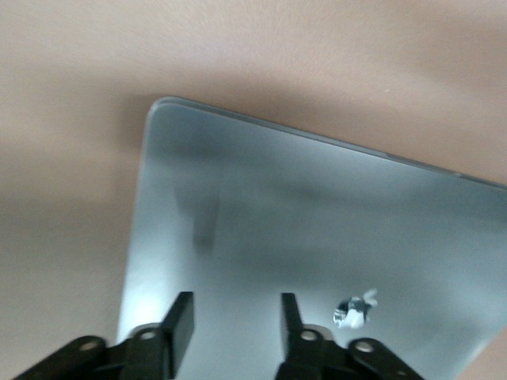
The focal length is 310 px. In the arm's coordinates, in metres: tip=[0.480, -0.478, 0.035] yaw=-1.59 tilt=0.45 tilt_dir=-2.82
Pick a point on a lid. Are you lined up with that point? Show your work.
Lid: pixel (316, 214)
Going straight down, the gripper lands at: (231, 270)
Error right in the picture ≈ 0.052 m
Error up in the picture ≈ 0.033 m
Picture right, in the arm's axes = (cos(yaw), sin(yaw)) = (cos(-1.59), sin(-1.59)) = (-0.019, -1.000)
Picture up, in the arm's axes = (-sin(yaw), cos(yaw)) = (1.000, -0.019)
Move = error right × picture right + error up × picture up = 0.052 × (-0.019, -1.000) + 0.033 × (1.000, -0.019) = (0.032, -0.053) m
Goal = tip + move = (0.480, -0.478) + (0.032, -0.053) = (0.512, -0.531) m
Length of the move = √(0.032² + (-0.053)²) = 0.062 m
Lined up (within 0.02 m)? 0.062 ≥ 0.02, so no
